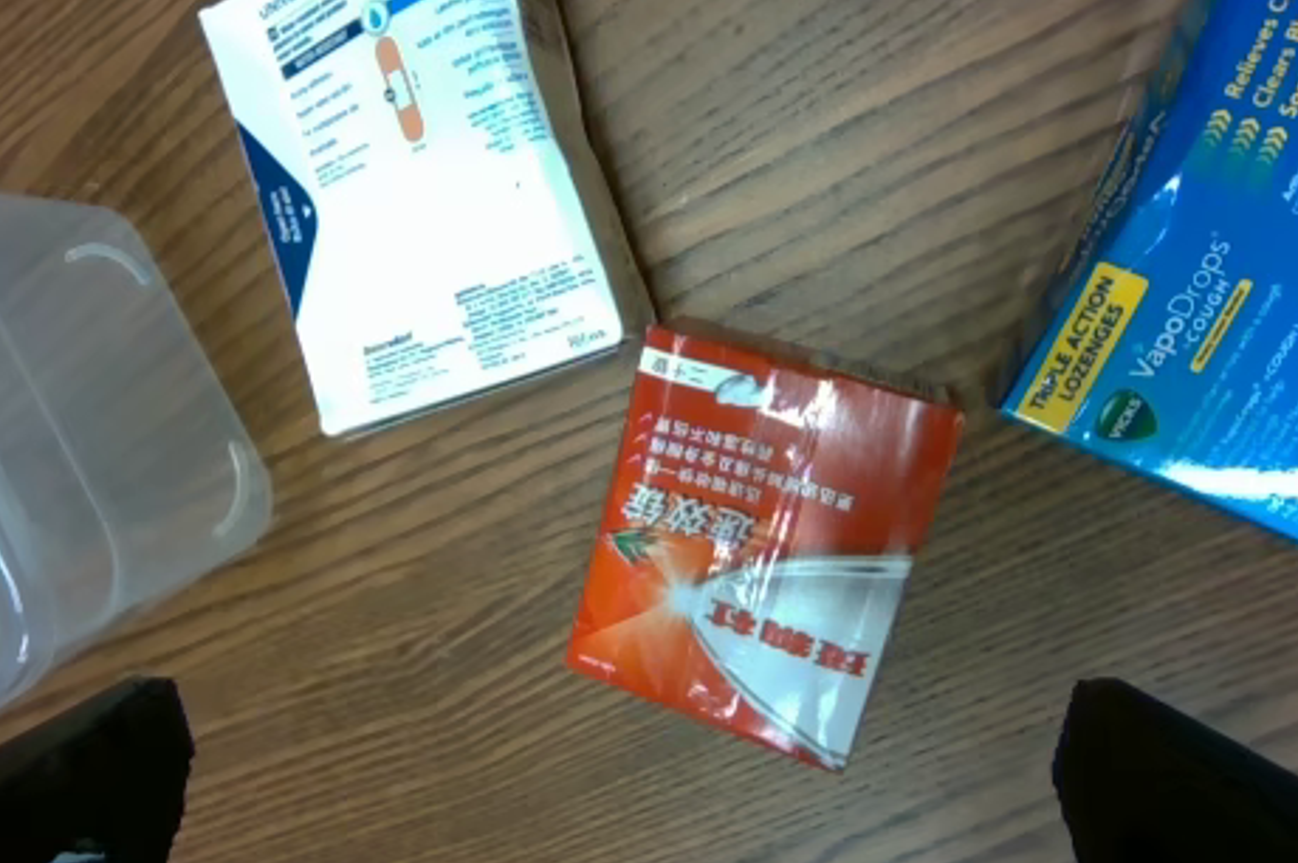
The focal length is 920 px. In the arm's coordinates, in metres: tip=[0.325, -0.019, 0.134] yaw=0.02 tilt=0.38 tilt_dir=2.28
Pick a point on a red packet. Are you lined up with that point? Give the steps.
Red packet: at (783, 458)
Spot straight below the gripper: (739, 485)
Offset right in the image ≈ 0.010 m
Offset up in the image ≈ 0.007 m
Image right, in the arm's axes = (cos(yaw), sin(yaw)) = (cos(0.02), sin(0.02)) = (1.000, 0.020)
Image up, in the arm's axes = (-sin(yaw), cos(yaw)) = (-0.020, 1.000)
Move = offset right × image right + offset up × image up = 0.010 × (1.000, 0.020) + 0.007 × (-0.020, 1.000) = (0.010, 0.007) m
Goal = tip + move = (0.325, -0.019) + (0.010, 0.007) = (0.335, -0.012) m
Distance to move = √(0.010² + 0.007²) = 0.012 m
Lined up (within 0.02 m)? 0.012 < 0.02, so yes
